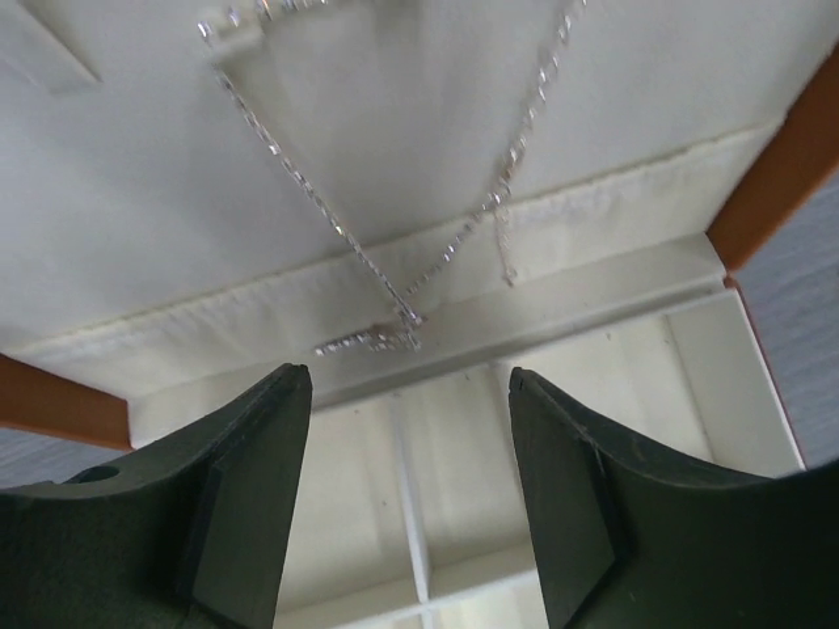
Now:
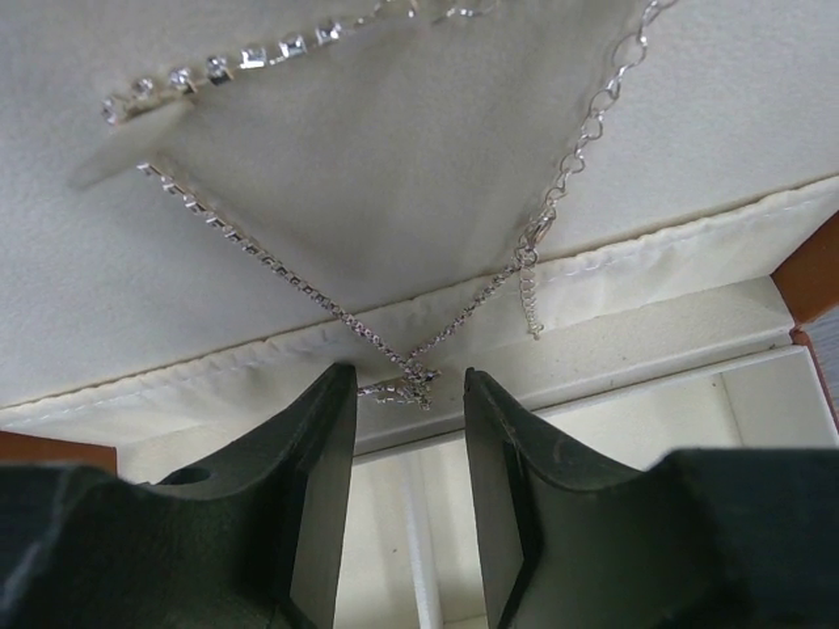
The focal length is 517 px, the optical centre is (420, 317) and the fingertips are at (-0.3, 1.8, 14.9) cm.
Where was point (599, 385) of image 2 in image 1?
[565, 329]
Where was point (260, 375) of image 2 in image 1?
[272, 314]
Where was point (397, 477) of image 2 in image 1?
[387, 426]
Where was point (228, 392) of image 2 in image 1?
[243, 331]
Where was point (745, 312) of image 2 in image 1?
[684, 262]
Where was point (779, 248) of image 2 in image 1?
[707, 200]
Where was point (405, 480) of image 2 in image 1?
[395, 429]
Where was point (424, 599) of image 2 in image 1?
[418, 554]
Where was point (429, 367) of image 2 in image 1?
[418, 312]
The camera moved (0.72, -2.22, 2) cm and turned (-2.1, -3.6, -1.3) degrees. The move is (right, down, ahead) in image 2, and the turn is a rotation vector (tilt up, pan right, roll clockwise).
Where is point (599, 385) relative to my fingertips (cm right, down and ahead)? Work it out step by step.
Same point in image 1: (565, 329)
Lens distortion: small
Without the rotation = (565, 329) rotated by (2.1, 3.6, 1.3) degrees = (601, 314)
Parallax in y = 314 − 385 = -71 px
Pixels from centre = 314 − 317 = -3 px
Depth = (focal length × move down − pixels from centre × move ahead) / parallax = (517 × (-2.22) − (-3) × 2) / (-71) = (-1147.74 − (-6)) / (-71) = -1141.74 / (-71) = 16.1 cm
Right of the camera = (x − centre x) × depth / focal length = (599 − 420) × 16.1 / 517 = 5.6 cm
Down from the camera = (y − centre y) × depth / focal length = (385 − 317) × 16.1 / 517 = 2.1 cm
Offset = (right, down, depth) − fingertips = (5.6, 2.1, 16.1) − (-0.3, 1.8, 14.9) = (5.9, 0.3, 1.2) cm
If I closed now, would that point be between the fingertips? no
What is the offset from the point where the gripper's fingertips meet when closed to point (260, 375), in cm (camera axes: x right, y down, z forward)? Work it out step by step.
Same point in image 1: (272, 314)
Lens distortion: small
Without the rotation = (272, 314) rotated by (2.1, 3.6, 1.3) degrees = (307, 292)
Parallax in y = 292 − 375 = -83 px
Pixels from centre = 292 − 317 = -25 px
Depth = (focal length × move down − pixels from centre × move ahead) / parallax = (517 × (-2.22) − (-25) × 2) / (-83) = (-1147.74 − (-50)) / (-83) = -1097.74 / (-83) = 13.2 cm
Right of the camera = (x − centre x) × depth / focal length = (260 − 420) × 13.2 / 517 = -4.1 cm
Down from the camera = (y − centre y) × depth / focal length = (375 − 317) × 13.2 / 517 = 1.5 cm
Offset = (right, down, depth) − fingertips = (-4.1, 1.5, 13.2) − (-0.3, 1.8, 14.9) = (-3.8, -0.3, -1.7) cm
If I closed now, would that point be between the fingertips? maybe
